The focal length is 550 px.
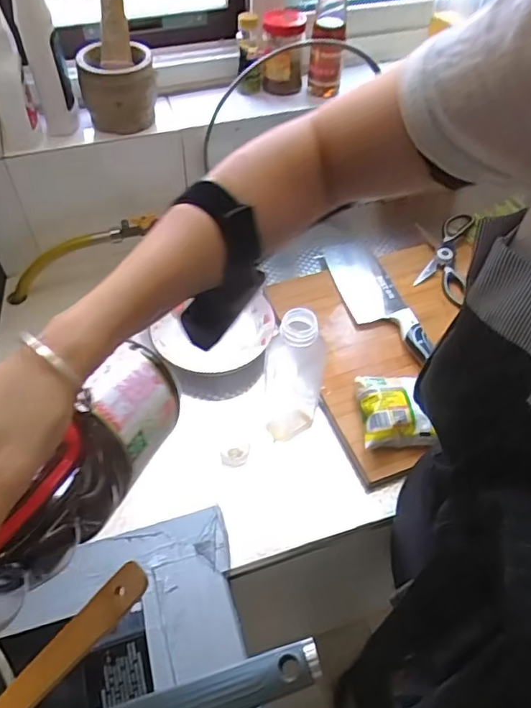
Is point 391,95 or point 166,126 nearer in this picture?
point 391,95

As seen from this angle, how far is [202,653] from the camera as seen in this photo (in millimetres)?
560

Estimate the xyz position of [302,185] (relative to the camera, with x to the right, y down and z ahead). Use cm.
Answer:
(2.4, -10.9, 34.9)

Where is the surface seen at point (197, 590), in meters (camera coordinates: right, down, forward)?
(-0.075, 0.258, 0.608)

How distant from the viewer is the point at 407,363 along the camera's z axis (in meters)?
0.791

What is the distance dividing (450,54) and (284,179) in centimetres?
11.4

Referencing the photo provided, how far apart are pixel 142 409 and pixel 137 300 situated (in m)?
0.114

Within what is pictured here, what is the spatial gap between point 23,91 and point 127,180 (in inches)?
7.18

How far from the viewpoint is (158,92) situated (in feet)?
2.695

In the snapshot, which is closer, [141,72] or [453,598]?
[453,598]

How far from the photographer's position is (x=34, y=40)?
0.676 m

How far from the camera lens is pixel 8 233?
0.822 metres

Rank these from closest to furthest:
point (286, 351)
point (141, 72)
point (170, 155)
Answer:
point (286, 351) < point (141, 72) < point (170, 155)

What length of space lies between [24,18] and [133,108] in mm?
159

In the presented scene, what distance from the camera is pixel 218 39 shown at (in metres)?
0.842

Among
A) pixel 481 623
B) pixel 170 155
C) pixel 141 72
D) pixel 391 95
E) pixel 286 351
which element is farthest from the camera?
pixel 170 155

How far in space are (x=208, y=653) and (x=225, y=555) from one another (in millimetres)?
104

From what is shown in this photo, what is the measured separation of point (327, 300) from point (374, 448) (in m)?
0.261

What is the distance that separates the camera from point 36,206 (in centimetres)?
80.8

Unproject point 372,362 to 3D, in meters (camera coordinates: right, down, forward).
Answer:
(0.154, 0.012, 0.796)

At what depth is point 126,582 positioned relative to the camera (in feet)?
1.302

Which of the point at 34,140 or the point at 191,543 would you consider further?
the point at 34,140

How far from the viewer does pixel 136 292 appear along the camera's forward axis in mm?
298
